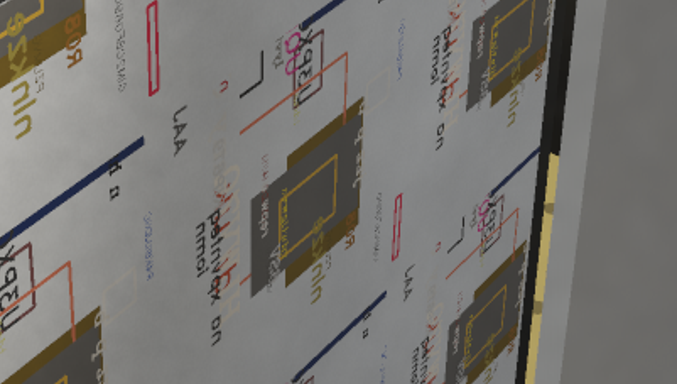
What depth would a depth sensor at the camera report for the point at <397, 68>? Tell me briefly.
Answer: The point at <397, 68> is at a depth of 483mm.
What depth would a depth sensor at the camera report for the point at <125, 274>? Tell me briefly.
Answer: The point at <125, 274> is at a depth of 406mm.
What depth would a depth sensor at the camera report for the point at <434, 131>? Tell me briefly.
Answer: The point at <434, 131> is at a depth of 514mm.
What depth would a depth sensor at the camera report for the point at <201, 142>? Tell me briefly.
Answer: The point at <201, 142> is at a depth of 414mm.
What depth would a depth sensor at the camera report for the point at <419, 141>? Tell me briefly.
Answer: The point at <419, 141> is at a depth of 508mm.
